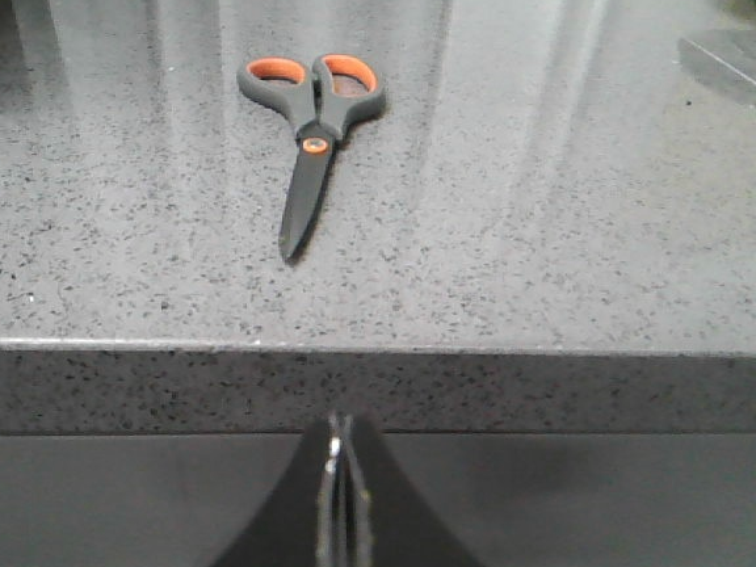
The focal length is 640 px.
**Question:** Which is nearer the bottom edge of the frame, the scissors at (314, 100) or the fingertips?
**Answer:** The fingertips are nearer the bottom of the frame than the scissors at (314, 100).

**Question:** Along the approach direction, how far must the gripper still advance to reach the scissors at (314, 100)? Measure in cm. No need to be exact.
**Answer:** That'd be 24 cm.

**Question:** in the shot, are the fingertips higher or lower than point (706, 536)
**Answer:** In the shot, the fingertips appear higher than point (706, 536).

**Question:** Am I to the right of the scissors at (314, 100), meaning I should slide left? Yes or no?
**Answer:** Yes

